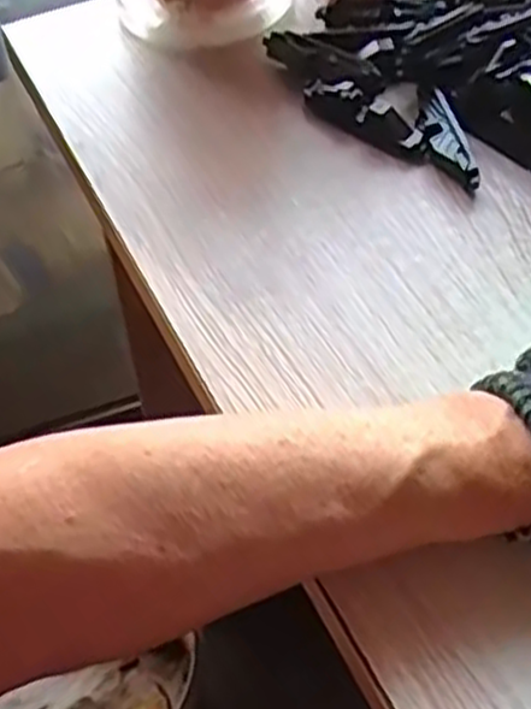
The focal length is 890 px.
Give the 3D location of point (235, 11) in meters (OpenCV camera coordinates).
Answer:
(-0.019, -0.213, 0.572)

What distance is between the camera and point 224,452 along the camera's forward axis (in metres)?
0.319

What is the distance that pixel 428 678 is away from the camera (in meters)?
0.336

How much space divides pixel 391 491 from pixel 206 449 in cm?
7.0

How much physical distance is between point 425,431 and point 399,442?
1.3 centimetres

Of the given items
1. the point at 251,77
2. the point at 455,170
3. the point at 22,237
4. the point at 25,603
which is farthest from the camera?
the point at 22,237

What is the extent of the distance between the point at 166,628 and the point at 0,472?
85 mm

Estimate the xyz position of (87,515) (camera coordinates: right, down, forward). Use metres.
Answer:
(-0.059, 0.054, 0.295)

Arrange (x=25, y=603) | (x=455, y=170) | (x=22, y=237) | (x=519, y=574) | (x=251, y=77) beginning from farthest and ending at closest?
(x=22, y=237) > (x=251, y=77) > (x=455, y=170) > (x=519, y=574) > (x=25, y=603)

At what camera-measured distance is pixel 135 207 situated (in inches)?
19.43

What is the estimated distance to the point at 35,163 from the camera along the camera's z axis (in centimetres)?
128.2

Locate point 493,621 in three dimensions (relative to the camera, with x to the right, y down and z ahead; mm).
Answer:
(90, 106, 345)

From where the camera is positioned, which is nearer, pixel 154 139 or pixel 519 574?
pixel 519 574

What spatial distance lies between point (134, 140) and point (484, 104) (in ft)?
0.668

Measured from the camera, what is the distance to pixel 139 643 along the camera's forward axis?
1.044 feet

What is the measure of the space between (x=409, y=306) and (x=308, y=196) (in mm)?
95

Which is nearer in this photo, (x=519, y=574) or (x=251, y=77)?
(x=519, y=574)

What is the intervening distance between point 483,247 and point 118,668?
0.731 metres

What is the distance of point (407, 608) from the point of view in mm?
346

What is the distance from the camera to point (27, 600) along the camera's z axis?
284mm

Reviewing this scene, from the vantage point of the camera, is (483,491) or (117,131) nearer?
(483,491)

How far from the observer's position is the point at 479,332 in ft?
1.457

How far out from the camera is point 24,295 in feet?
4.600
